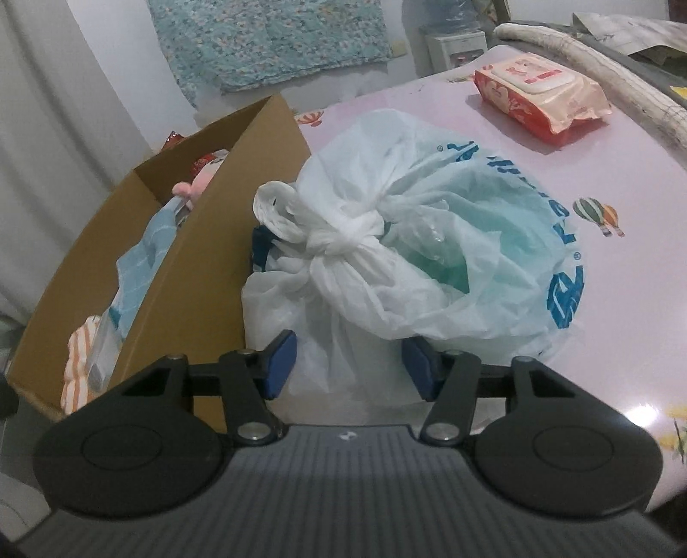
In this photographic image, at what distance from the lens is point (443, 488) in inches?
1.60

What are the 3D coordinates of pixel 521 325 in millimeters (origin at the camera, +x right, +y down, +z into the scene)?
(63, 22, 104)

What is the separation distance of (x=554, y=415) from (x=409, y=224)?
0.280 feet

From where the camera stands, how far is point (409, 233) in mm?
119

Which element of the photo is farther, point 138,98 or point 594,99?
point 138,98

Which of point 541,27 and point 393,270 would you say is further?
point 541,27

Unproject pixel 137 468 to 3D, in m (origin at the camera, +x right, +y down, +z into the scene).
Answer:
(-0.036, 0.035, 0.037)

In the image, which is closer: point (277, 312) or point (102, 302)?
point (277, 312)

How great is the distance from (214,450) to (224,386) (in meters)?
0.029

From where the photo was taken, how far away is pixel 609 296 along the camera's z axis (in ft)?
0.503

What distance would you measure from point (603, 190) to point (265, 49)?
67.18 inches

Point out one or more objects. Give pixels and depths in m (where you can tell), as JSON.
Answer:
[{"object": "knotted white plastic bag", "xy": [430, 241], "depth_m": 0.115}, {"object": "pink cover", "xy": [623, 301], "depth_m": 0.147}, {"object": "box wall", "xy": [193, 275], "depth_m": 0.166}, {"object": "rolled grey mat", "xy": [621, 82]}]

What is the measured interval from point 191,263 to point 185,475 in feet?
0.481

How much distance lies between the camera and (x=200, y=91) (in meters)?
1.439

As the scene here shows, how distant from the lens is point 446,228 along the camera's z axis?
112 mm

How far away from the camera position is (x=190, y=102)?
1.468 meters

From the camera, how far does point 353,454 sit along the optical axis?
0.050 m

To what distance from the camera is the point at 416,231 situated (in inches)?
4.63
